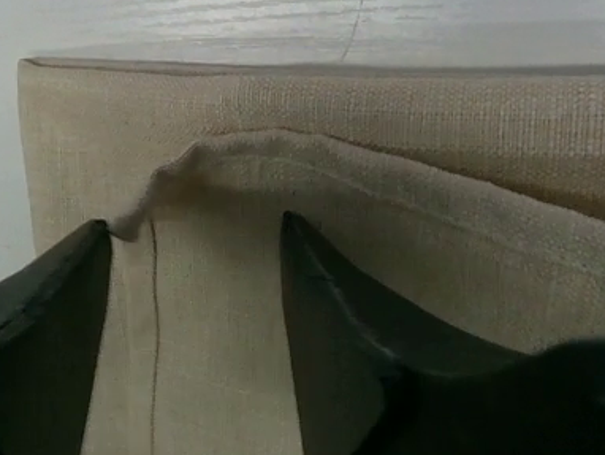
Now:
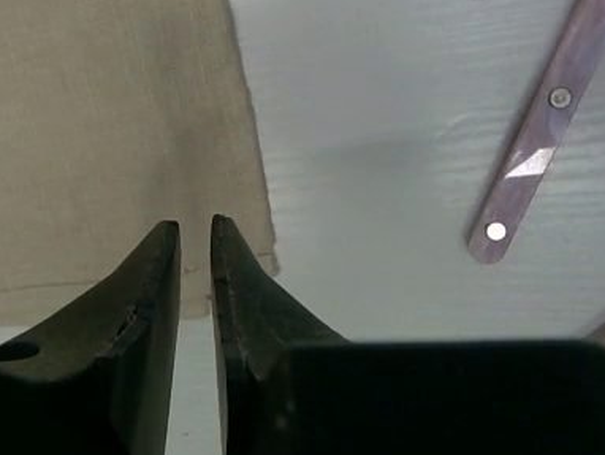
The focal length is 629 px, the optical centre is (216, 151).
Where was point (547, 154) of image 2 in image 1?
out of view
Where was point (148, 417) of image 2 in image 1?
on the gripper
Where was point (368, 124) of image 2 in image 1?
out of view
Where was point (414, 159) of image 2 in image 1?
out of view
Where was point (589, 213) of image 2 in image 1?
out of view
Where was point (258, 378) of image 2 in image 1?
on the gripper
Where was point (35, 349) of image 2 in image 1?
on the gripper
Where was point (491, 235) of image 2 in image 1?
out of view
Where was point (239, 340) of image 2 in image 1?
on the gripper
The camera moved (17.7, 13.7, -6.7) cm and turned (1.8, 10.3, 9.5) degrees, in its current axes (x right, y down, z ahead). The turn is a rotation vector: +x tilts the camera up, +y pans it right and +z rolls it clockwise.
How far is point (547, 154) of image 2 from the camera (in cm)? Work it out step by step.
In image 1: out of view, so can't triangulate
Depth by eye: about 19.3 cm
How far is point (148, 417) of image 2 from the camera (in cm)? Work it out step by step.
In image 1: it moves with the camera, so can't triangulate
Depth by eye: about 9.3 cm
